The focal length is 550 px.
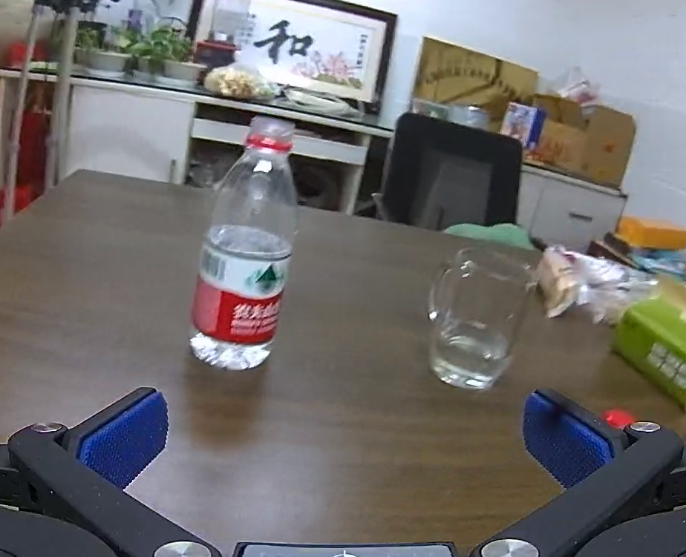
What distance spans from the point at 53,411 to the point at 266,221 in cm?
18.0

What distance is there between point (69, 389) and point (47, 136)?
1.583 meters

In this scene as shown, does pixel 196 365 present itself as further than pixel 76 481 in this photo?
Yes

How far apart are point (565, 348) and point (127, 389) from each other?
1.414ft

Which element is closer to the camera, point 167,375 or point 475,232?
point 167,375

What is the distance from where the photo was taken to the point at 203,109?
1.671m

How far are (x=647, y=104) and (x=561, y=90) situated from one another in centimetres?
36.2

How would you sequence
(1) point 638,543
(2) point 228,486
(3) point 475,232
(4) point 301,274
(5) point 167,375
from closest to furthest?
1. (1) point 638,543
2. (2) point 228,486
3. (5) point 167,375
4. (4) point 301,274
5. (3) point 475,232

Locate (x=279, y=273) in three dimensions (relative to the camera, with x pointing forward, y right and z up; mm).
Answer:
(369, -42, 3)

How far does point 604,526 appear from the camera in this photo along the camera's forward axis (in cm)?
6.7

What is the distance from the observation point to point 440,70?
2245mm

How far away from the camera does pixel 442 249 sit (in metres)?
0.782

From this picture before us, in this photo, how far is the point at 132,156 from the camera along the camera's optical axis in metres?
1.645

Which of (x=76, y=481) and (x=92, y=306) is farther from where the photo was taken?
(x=92, y=306)

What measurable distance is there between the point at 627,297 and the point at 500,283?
1.016 feet

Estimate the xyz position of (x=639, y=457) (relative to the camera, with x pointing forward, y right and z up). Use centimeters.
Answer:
(8.2, 5.0, -3.1)

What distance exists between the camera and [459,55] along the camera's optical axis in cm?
223.2

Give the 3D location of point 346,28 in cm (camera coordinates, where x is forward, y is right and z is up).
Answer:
(211.9, 1.3, 102.6)

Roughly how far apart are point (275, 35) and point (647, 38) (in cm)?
154.5

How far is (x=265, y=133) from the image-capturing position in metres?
0.339

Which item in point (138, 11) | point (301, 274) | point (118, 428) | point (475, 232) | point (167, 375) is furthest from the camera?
point (138, 11)

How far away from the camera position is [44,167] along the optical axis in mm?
1617

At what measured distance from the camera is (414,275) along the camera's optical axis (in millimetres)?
654
